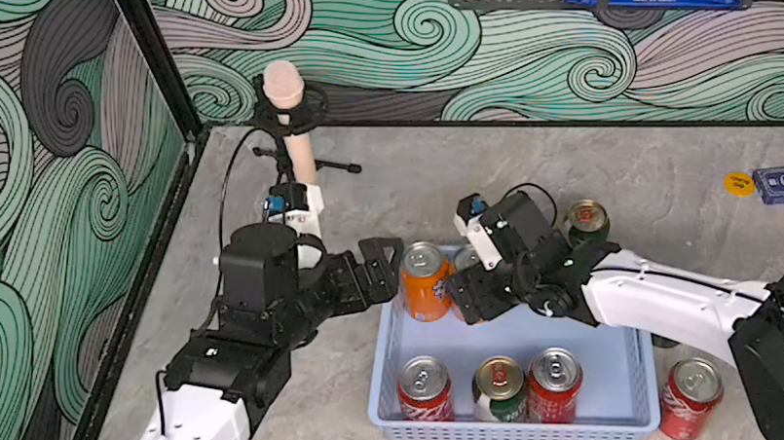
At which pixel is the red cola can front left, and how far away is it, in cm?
(425, 384), 80.9 cm
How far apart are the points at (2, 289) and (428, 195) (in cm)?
57.6
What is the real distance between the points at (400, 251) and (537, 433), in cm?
27.6
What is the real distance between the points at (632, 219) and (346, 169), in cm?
47.2
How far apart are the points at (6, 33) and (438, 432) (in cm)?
68.0
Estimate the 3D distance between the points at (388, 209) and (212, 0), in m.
0.42
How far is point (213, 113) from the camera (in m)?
1.26
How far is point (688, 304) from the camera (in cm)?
59.9
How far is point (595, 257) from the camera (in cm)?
70.9
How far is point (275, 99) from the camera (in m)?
0.90
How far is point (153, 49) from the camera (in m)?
1.12
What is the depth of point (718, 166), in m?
1.18
